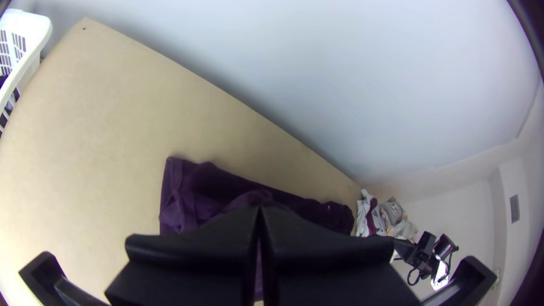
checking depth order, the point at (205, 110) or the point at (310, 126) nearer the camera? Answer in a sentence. Pretty sure it's the point at (205, 110).
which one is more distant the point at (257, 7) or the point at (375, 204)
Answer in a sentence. The farther one is the point at (375, 204).
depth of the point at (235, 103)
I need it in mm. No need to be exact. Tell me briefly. Roughly 363 mm.
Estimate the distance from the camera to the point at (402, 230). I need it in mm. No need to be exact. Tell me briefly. 614 mm or so.
